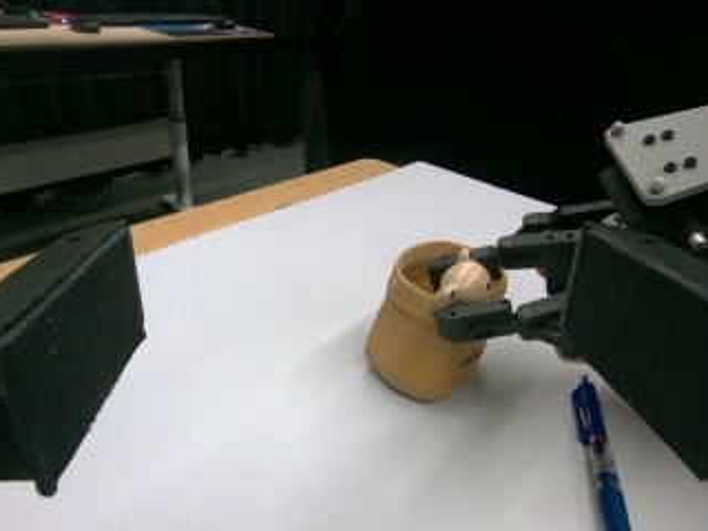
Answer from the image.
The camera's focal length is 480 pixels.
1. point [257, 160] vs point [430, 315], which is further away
point [257, 160]
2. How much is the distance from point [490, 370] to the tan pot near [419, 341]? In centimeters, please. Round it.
8 centimetres
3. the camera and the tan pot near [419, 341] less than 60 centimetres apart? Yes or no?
yes
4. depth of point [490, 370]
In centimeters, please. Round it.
35 centimetres
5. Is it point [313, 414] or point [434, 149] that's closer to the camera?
point [313, 414]
